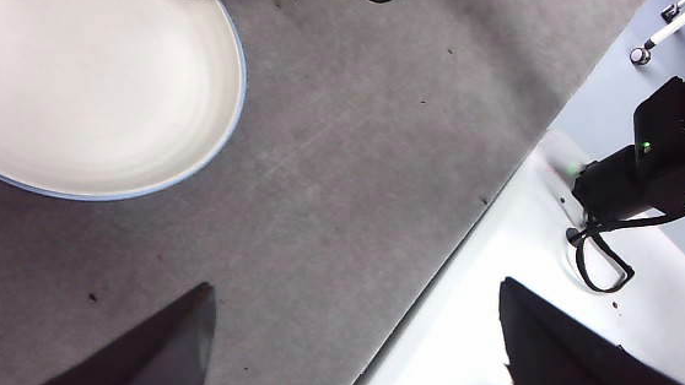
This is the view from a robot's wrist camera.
[request] How far are the pincers' tips from the white plate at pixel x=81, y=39?
[reply] approximately 30.8 cm
